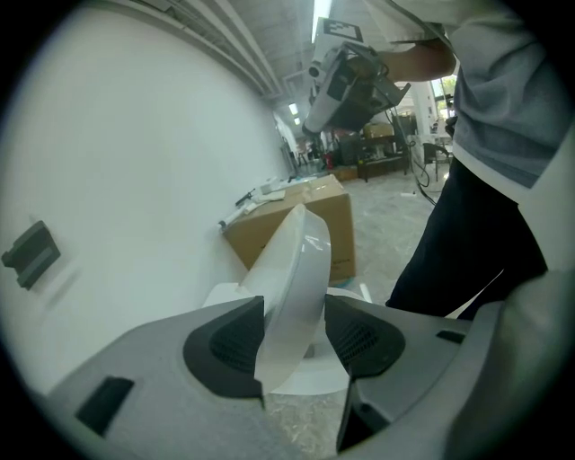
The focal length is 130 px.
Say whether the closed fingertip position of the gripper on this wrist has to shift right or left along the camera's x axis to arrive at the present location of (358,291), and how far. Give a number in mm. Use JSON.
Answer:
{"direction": "right", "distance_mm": 452}

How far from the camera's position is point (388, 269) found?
0.894 meters

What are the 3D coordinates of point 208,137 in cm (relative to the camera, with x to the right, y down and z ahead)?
(-64.0, -71.5, 82.6)

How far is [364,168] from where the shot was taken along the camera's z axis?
258.7 cm

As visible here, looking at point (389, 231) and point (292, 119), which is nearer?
point (389, 231)

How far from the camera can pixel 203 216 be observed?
0.728m

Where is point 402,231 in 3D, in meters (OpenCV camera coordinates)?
(1.095, 0.005, 1.142)

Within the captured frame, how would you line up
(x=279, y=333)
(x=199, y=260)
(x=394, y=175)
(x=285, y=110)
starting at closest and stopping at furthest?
(x=279, y=333) → (x=199, y=260) → (x=394, y=175) → (x=285, y=110)

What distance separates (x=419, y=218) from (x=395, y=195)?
0.704 m

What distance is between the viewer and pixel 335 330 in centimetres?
7.7

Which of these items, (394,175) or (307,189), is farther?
(394,175)

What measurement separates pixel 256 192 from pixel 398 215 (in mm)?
1607

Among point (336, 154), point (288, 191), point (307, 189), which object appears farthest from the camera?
point (336, 154)

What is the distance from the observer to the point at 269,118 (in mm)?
2777

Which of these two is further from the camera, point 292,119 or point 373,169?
point 292,119

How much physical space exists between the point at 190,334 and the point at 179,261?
2.300ft

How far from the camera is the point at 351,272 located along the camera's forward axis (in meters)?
0.936

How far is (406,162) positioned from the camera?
2.440m

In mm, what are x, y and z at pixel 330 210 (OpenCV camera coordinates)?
(200, -106, 697)

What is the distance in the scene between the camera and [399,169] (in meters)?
2.563

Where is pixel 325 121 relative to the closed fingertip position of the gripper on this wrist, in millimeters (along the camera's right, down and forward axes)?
(32, -184, 25)

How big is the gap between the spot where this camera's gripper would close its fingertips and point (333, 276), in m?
0.949

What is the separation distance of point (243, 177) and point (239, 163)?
0.155m

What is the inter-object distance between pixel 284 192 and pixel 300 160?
134.56 inches

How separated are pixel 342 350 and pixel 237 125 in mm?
1899

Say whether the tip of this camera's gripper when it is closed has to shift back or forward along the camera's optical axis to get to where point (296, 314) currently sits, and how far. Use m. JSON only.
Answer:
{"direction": "back", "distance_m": 0.021}

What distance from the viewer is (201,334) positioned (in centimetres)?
4.1
